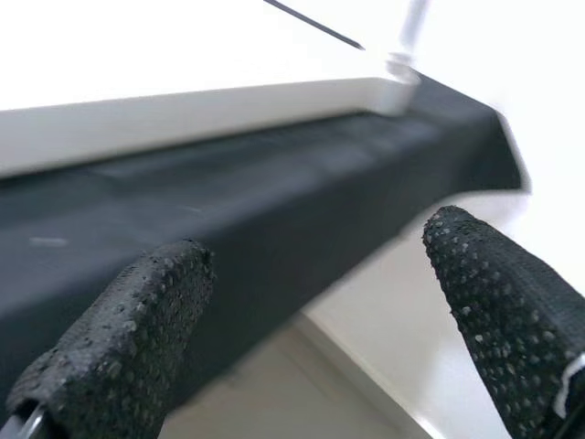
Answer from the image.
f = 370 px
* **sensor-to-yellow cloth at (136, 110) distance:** Not in view.
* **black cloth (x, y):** (228, 201)
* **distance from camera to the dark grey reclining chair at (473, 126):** Dark grey reclining chair not visible.
